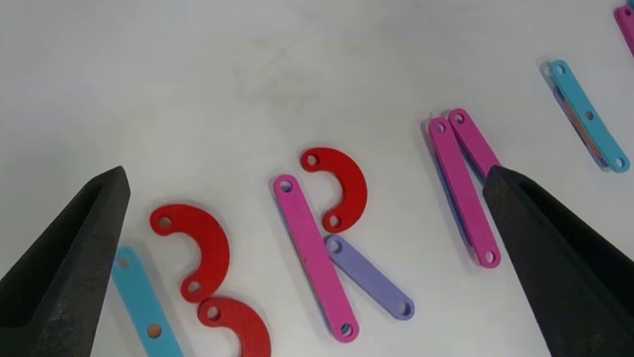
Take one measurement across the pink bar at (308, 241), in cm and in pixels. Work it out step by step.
Actual size: about 13.1 cm
Opposite edges: (280, 175), (350, 341)
Size in the image = sqrt((350 - 280)^2 + (341 - 175)^2) = 180 px
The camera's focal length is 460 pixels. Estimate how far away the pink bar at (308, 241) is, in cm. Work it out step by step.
Depth = focal length * actual size / size in the image = 460 * 13.1 / 180 = 33.5 cm
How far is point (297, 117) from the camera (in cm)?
37.0
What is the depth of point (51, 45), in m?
0.342
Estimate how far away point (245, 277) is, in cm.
33.4
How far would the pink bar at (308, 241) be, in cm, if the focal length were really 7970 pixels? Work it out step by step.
Depth = focal length * actual size / size in the image = 7970 * 13.1 / 180 = 580.0 cm
